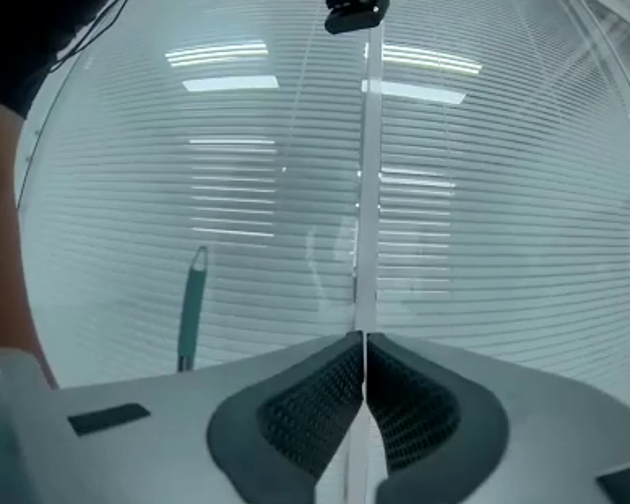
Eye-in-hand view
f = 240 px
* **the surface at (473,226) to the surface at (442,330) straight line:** 19.9 cm
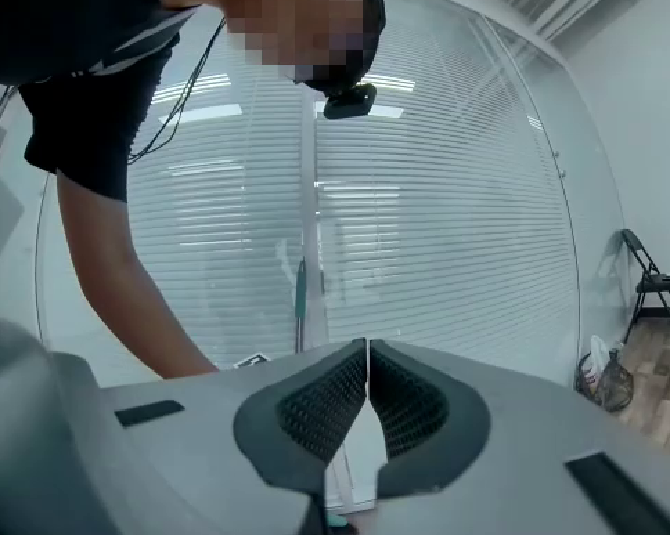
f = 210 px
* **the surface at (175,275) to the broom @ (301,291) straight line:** 30.9 cm
